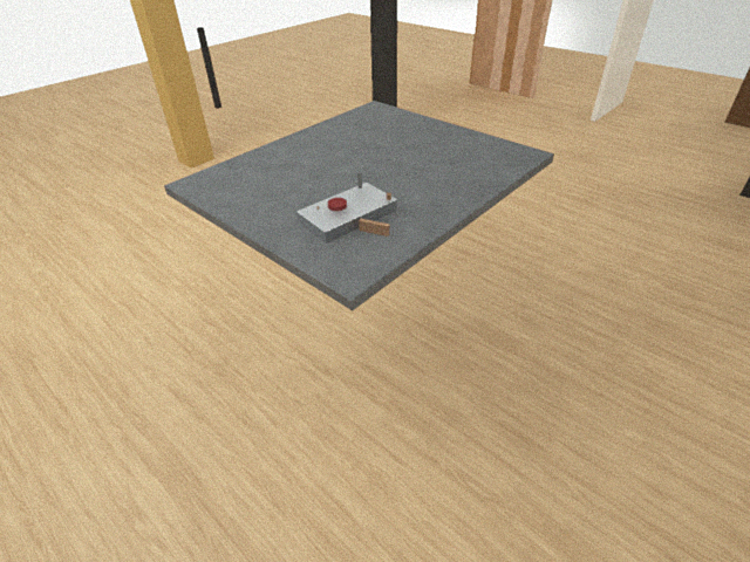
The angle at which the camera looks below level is 40 deg.
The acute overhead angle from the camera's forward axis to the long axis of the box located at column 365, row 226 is 67 deg.
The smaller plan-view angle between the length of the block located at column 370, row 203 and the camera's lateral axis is 40 deg.
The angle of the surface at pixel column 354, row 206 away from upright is 90 deg.
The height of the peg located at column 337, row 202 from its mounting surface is 1.1 cm.
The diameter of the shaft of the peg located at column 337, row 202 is 4.6 cm.
